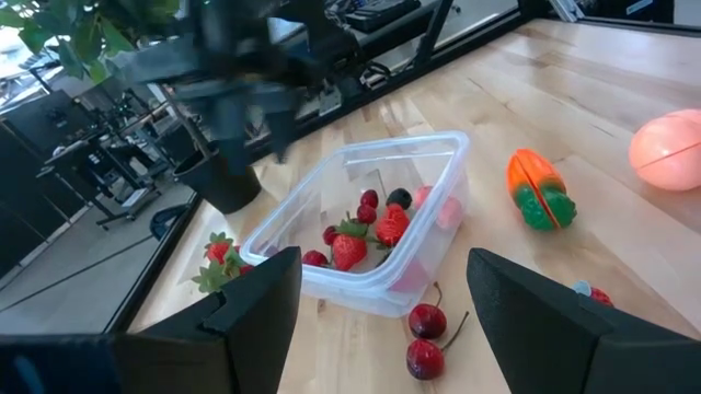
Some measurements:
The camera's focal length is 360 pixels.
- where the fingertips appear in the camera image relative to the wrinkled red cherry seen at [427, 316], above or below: above
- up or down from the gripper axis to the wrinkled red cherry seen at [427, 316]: down
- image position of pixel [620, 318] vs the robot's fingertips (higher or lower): lower
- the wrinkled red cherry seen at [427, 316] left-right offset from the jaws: right: 39 mm
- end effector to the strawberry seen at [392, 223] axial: 185 mm
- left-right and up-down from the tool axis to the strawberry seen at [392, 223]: right: 23 mm / down: 69 mm
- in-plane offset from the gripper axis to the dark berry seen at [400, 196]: right: 35 mm / down: 60 mm
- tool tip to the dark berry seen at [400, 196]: 240 mm
